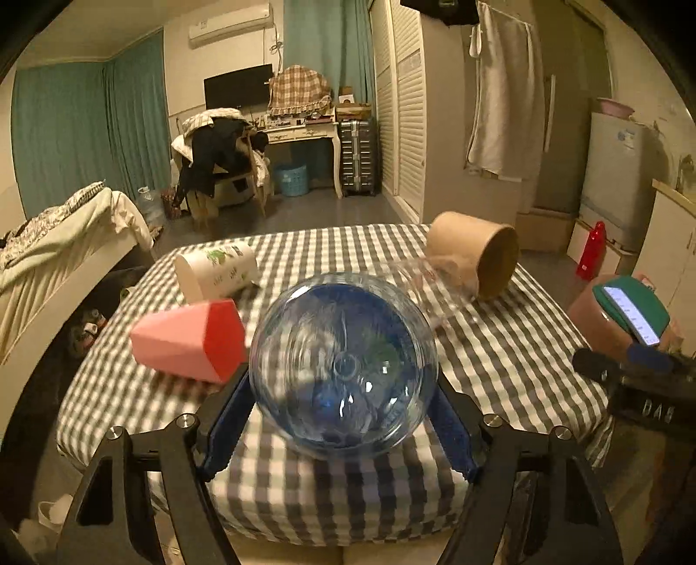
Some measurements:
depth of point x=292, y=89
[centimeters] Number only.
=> 192.4
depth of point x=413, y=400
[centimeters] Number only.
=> 8.9
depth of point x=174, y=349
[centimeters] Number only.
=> 16.8
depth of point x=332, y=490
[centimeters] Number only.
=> 12.9
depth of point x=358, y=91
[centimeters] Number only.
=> 204.1
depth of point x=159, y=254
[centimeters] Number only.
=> 169.3
